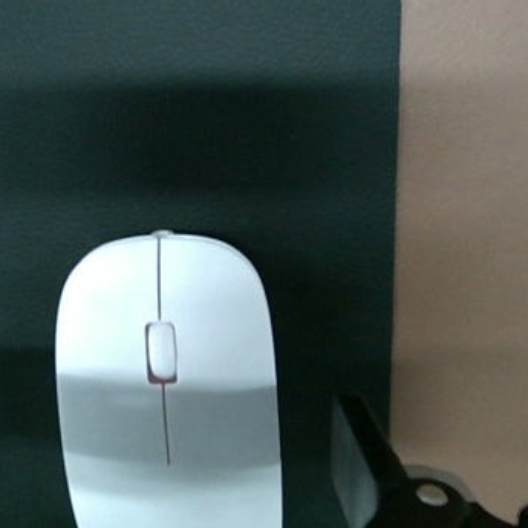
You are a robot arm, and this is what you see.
[request] At what distance from the camera does the mouse at (166, 400) appear?
[A] 7.9 cm [B] 5.5 cm [C] 16.0 cm [D] 11.2 cm
[reply] C
[request] Which way is the mouse at (166, 400) from the fingertips, left or right, and how far?
[reply] right by 0.2 cm
[request] Please report the up or down distance, in the wrist camera image, between the gripper's pointing line and the mouse at (166, 400).
[reply] up by 0.4 cm
